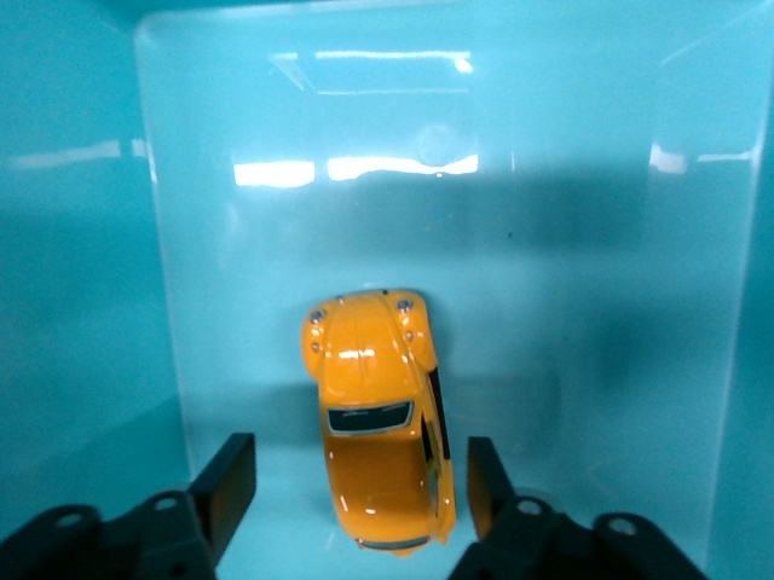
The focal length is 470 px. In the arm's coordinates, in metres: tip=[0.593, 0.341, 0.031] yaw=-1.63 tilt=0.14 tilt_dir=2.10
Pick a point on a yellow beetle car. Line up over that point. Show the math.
Yellow beetle car: at (379, 418)
Spot straight below the gripper: (361, 472)
Error right in the image ≈ 0.007 m
Error up in the image ≈ 0.021 m
Image right, in the arm's axes = (cos(yaw), sin(yaw)) = (cos(-1.63), sin(-1.63)) = (-0.059, -0.998)
Image up, in the arm's axes = (-sin(yaw), cos(yaw)) = (0.998, -0.059)
Move = error right * image right + error up * image up = 0.007 * (-0.059, -0.998) + 0.021 * (0.998, -0.059) = (0.021, -0.008) m
Target = tip + move = (0.593, 0.341) + (0.021, -0.008) = (0.614, 0.333) m
Distance to move = sqrt(0.021^2 + (-0.008)^2) = 0.022 m
Lined up before moving (within 0.02 m)? 0.022 >= 0.02, so no
